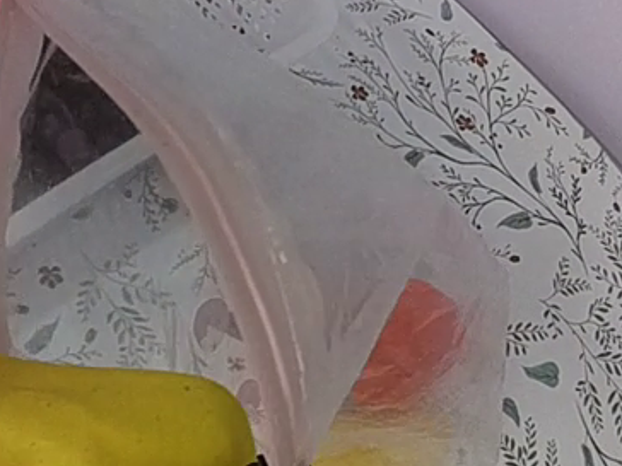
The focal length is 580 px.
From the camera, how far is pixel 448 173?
0.44 metres

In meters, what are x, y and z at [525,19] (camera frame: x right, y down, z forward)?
(0.197, -0.190, 0.480)

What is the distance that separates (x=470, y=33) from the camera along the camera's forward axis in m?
0.50

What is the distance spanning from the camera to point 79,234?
354 millimetres

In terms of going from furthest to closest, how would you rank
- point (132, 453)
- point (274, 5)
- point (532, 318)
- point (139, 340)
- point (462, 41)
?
point (462, 41), point (532, 318), point (274, 5), point (139, 340), point (132, 453)

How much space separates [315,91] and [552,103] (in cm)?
22.0

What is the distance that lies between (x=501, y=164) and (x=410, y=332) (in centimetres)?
19.6

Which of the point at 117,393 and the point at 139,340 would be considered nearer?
the point at 117,393

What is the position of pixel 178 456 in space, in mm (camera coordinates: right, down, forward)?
(-22, 39, 94)

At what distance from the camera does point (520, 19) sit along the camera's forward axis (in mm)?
486

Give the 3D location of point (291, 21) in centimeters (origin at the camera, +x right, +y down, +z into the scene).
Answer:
(-1.2, -13.5, 35.5)

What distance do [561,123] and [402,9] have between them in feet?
0.57

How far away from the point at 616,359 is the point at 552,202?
5.36 inches

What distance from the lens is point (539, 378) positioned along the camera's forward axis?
0.39 metres

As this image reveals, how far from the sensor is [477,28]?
0.50 m

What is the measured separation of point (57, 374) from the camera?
9.6cm

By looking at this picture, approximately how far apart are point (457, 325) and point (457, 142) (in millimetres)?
180

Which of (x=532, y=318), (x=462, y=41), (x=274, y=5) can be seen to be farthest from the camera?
(x=462, y=41)

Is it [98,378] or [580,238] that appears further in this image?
[580,238]

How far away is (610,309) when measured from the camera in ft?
1.39

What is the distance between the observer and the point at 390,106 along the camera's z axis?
44.9 centimetres

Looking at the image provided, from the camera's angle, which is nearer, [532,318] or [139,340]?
[139,340]

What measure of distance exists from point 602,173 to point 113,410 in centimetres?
48.2
